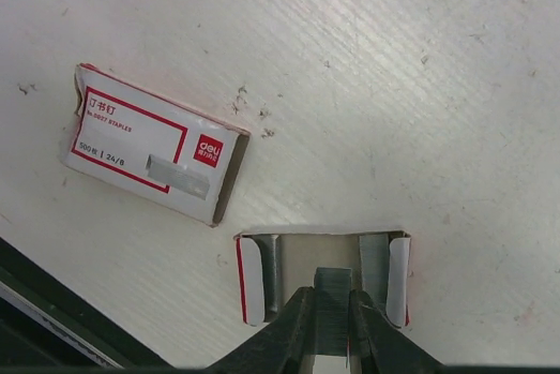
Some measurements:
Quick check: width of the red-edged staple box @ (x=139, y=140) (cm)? About 3.8 centimeters across.
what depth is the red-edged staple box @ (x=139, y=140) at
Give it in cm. 15.9 centimeters.
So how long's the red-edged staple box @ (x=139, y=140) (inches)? close to 2.6 inches
